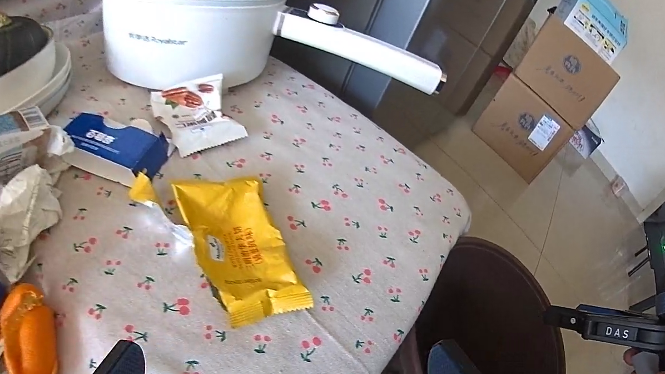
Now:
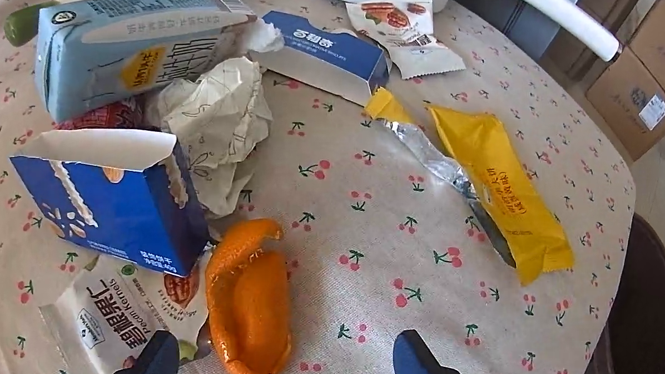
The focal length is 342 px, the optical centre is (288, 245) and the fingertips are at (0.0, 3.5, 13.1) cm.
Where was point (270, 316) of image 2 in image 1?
[37, 350]
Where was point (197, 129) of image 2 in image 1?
out of view
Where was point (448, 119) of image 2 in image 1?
[192, 191]
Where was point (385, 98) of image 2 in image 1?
[141, 182]
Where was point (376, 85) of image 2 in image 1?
[139, 172]
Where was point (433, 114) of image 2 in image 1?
[175, 190]
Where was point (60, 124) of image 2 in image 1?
out of view
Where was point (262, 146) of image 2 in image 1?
[53, 229]
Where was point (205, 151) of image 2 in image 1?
[6, 238]
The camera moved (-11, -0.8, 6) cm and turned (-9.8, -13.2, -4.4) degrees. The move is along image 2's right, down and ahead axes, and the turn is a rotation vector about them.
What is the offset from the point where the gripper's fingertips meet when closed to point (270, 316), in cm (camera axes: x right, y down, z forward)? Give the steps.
In image 1: (37, 350)
Lens distortion: too large to triangulate
Depth by eye ≈ 14.1 cm
Right of the camera = (x - centre x) * depth / focal length = (270 - 288) * 14.1 / 342 = -0.7 cm
Down from the camera = (y - centre y) * depth / focal length = (316 - 245) * 14.1 / 342 = 2.9 cm
Offset = (right, down, depth) - fingertips = (-0.7, 2.9, 14.1) - (0.0, 3.5, 13.1) = (-0.7, -0.6, 1.0) cm
Is that point where the fingertips would close? maybe
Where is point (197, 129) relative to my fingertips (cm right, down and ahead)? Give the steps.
In image 1: out of view, so can't triangulate
Depth by eye ≈ 14.0 cm
Right of the camera ≈ -4.0 cm
Down from the camera ≈ -5.1 cm
Offset = (right, down, depth) - fingertips = (-4.0, -5.1, 14.0) - (0.0, 3.5, 13.1) = (-4.0, -8.6, 0.9) cm
Is that point where the fingertips would close? no
